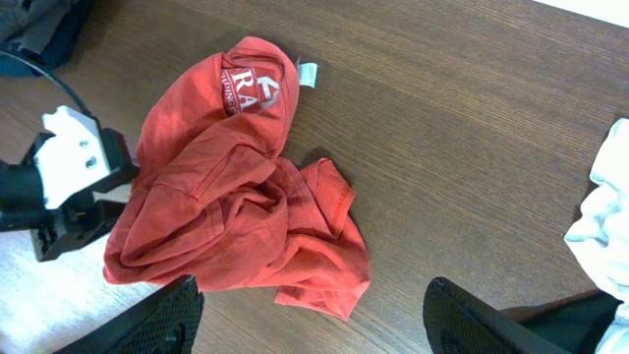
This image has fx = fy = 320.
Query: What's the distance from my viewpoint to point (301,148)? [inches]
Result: 15.4 inches
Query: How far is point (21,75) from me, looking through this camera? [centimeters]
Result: 47.2 centimeters
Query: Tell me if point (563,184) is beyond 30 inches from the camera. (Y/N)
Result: N
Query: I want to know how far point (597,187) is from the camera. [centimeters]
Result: 31.7 centimeters
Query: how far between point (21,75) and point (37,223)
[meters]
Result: 0.348 meters
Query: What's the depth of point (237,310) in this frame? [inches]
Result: 15.3 inches
